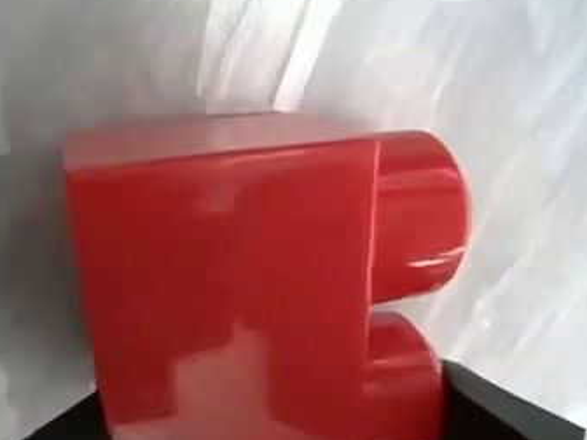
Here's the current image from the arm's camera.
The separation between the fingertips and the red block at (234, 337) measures 3.1 centimeters.
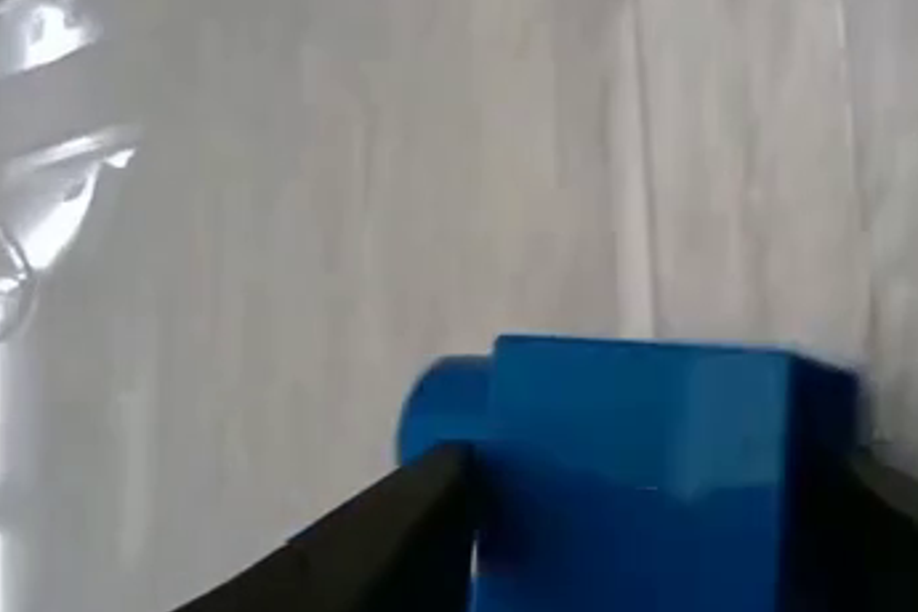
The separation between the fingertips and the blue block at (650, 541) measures 1.0 centimeters.
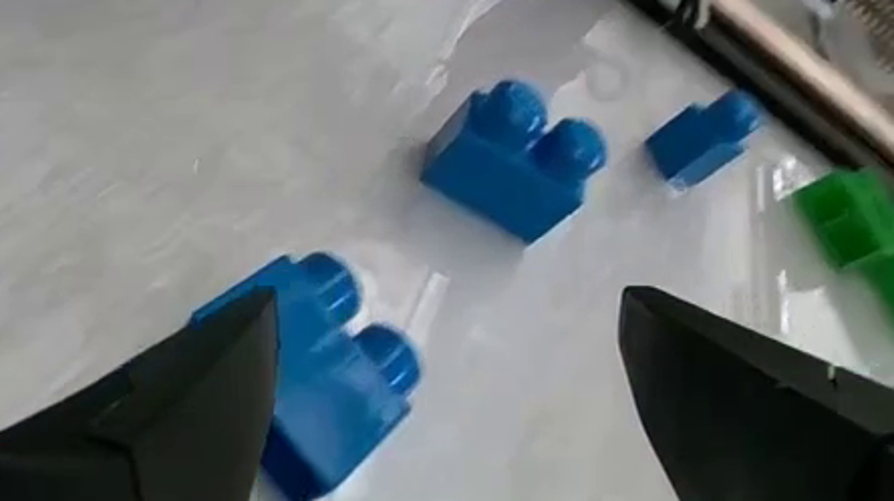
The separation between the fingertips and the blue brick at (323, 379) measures 9.6 centimeters.
